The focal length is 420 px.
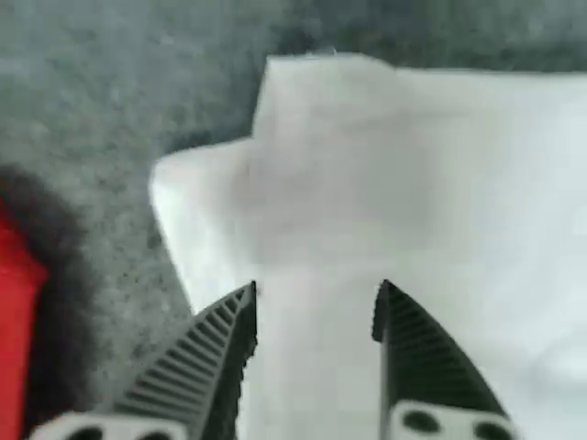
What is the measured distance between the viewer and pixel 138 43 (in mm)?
133

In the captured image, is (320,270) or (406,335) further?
(320,270)

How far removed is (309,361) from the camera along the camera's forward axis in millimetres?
160

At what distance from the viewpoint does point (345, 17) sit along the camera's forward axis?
0.129 meters

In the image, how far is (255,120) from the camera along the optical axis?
14.1 centimetres

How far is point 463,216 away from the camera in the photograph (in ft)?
0.486

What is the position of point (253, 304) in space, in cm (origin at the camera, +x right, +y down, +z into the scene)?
(-0.9, 2.5, 11.9)

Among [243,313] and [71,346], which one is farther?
[71,346]

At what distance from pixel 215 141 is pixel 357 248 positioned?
0.207 feet

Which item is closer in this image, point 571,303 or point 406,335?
point 406,335

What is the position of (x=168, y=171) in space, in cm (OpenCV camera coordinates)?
(-4.0, -1.5, 14.5)

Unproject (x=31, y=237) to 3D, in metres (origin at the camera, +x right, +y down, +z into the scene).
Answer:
(-0.094, 0.008, 0.156)

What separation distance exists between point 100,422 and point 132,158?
9.4 centimetres

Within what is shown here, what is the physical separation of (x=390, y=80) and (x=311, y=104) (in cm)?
2.6

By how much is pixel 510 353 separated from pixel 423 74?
105 mm

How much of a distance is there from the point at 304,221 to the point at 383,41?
0.211 feet

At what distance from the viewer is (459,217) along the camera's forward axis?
0.148 m

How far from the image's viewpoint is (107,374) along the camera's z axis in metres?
0.176

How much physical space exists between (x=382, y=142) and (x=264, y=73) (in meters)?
0.045

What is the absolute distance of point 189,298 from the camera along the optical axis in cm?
15.8

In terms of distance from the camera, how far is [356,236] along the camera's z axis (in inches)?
5.96
